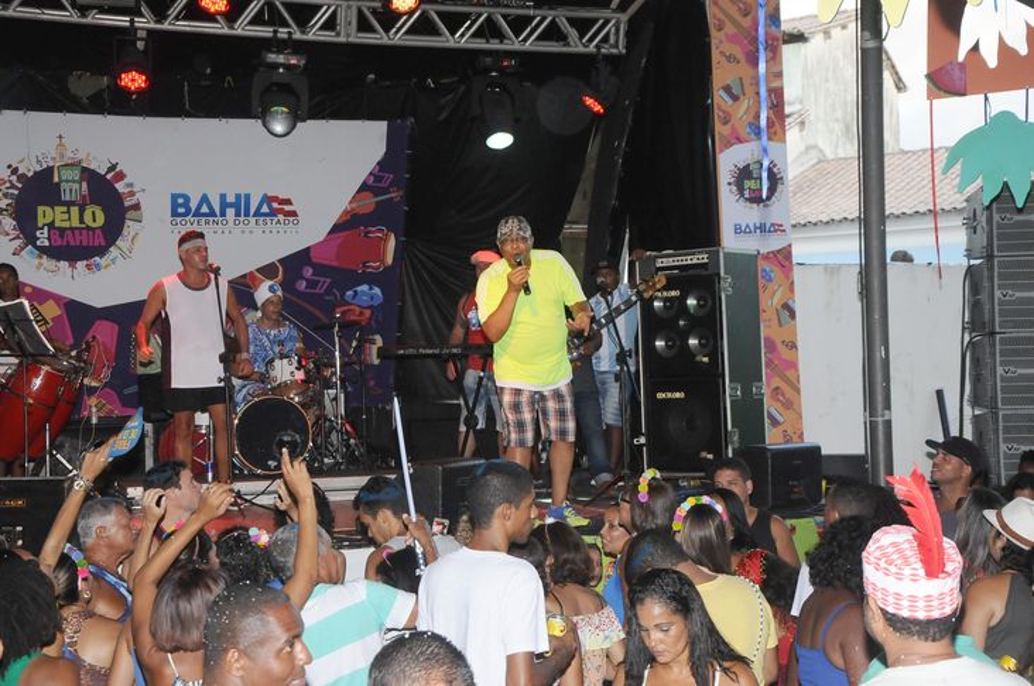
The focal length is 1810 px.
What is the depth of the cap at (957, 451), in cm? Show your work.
Edges: (927, 439), (986, 471)
True size parallel to the image plane ≈ 27.6 cm
Size in the image = √((986 - 927)² + (471 - 439)²) = 67 px
Distance from the camera = focal length × true size / size in the image = 1810 × 27.6 / 67 = 745.6 cm
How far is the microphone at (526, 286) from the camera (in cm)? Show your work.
Edges: (521, 255), (525, 295)
True size parallel to the image plane ≈ 20.9 cm
Size in the image = √((525 - 521)² + (295 - 255)²) = 40 px
Distance from the camera = focal length × true size / size in the image = 1810 × 20.9 / 40 = 945.7 cm
